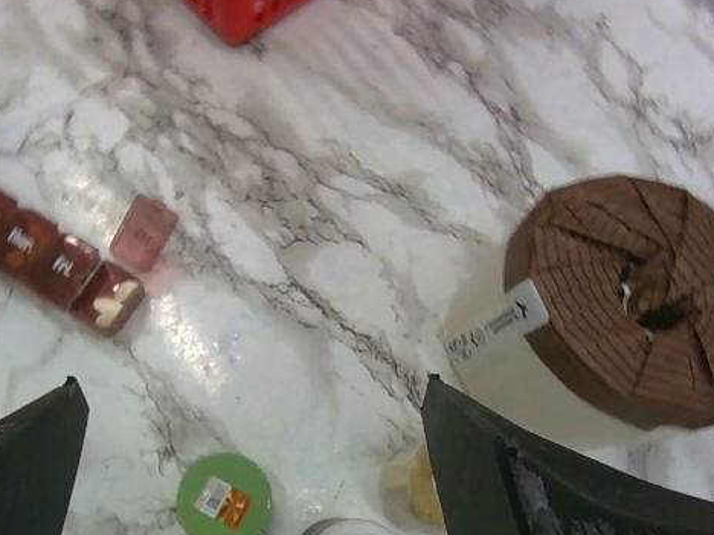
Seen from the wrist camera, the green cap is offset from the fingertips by 0.02 metres left.
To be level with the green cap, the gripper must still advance 0.05 metres.
